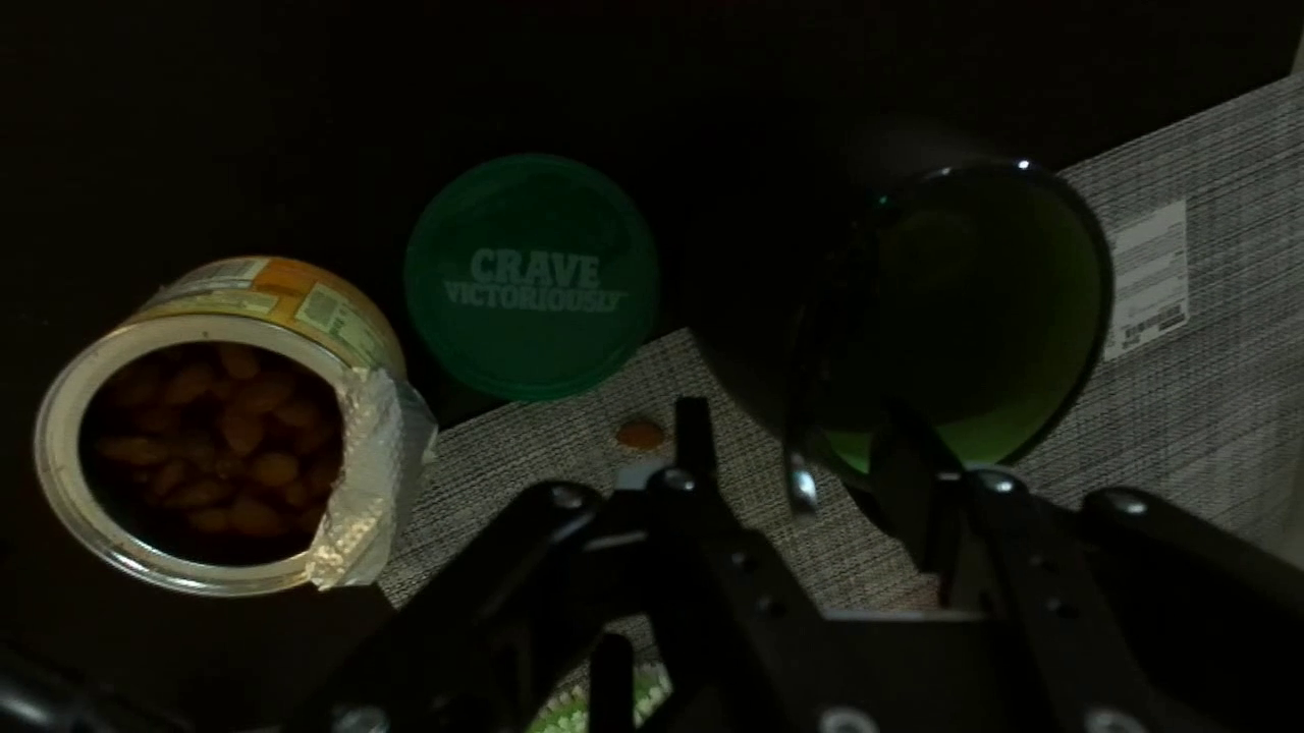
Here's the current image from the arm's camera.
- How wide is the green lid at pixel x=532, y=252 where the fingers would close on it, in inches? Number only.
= 3.3
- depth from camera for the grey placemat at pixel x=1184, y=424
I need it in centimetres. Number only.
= 36.3
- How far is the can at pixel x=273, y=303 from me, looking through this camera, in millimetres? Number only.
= 199
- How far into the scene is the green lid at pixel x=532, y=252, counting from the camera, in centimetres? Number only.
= 25.1
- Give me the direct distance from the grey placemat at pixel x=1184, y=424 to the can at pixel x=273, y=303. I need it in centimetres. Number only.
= 39.6
